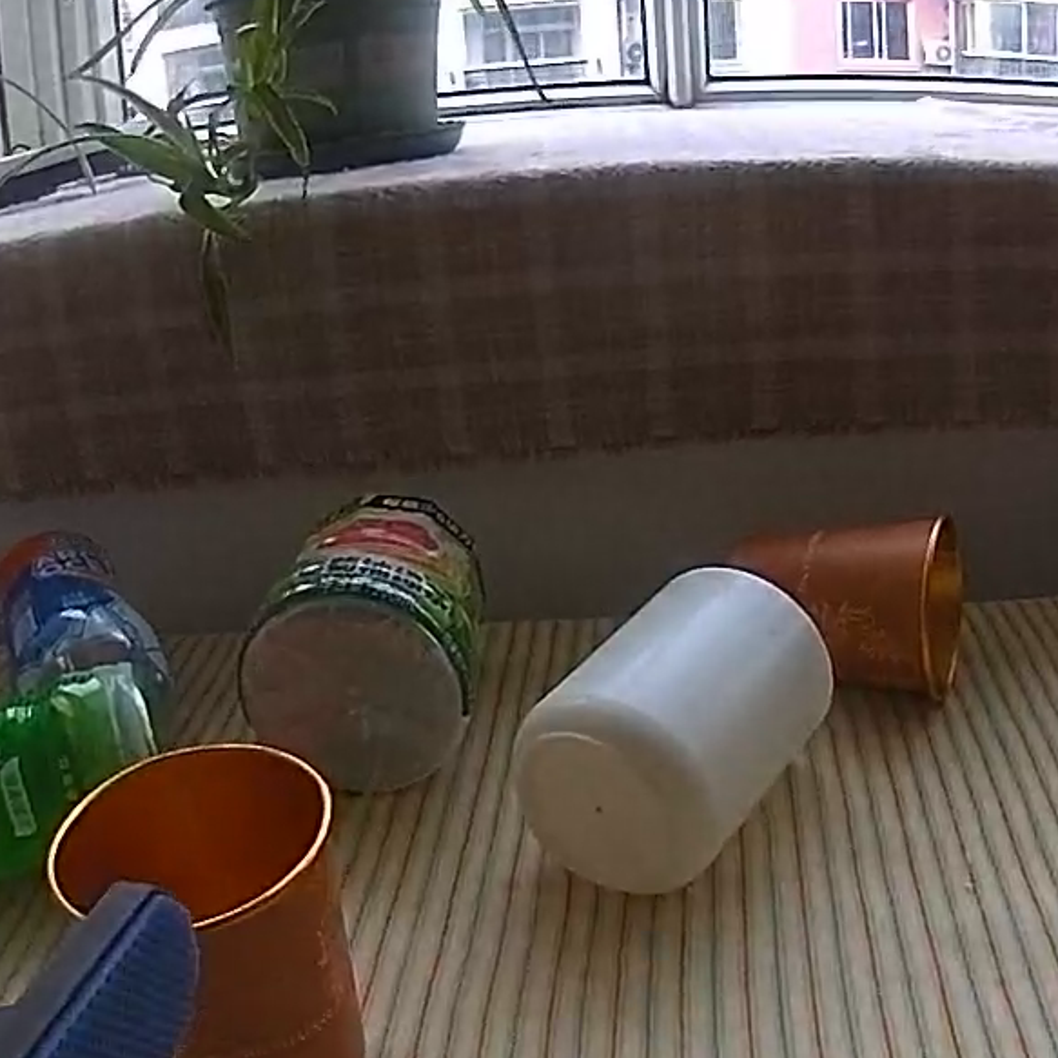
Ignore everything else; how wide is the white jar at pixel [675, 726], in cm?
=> 6.9 cm
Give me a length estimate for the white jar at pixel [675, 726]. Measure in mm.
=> 117 mm
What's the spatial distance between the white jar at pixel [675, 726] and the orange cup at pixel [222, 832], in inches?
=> 5.2 in
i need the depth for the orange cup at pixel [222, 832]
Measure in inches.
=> 11.1 in
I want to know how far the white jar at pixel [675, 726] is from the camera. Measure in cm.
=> 32.4 cm
